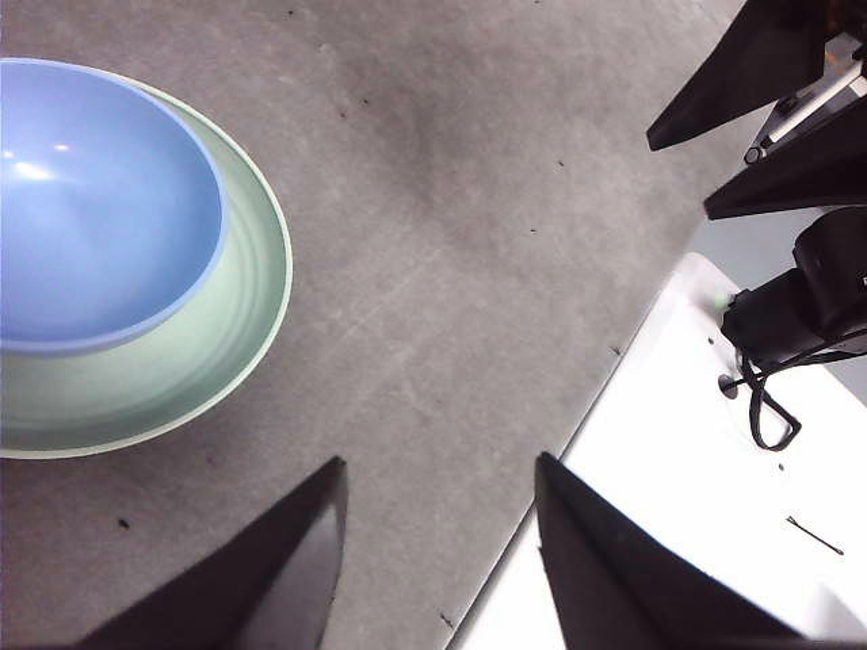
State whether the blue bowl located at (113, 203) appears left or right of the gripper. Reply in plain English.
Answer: That's left.
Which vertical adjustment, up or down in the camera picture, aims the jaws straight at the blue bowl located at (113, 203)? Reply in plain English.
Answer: Up in the wrist-cam view.
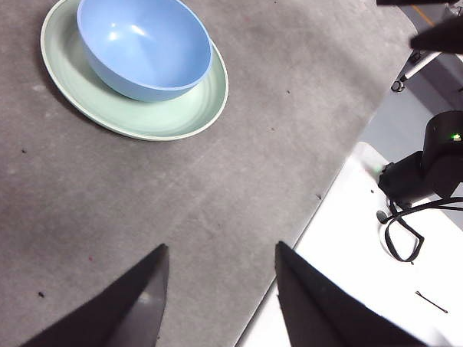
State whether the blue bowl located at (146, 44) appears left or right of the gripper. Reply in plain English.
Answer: That's left.
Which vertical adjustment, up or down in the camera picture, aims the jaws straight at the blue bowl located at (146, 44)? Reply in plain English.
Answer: Up in the wrist-cam view.
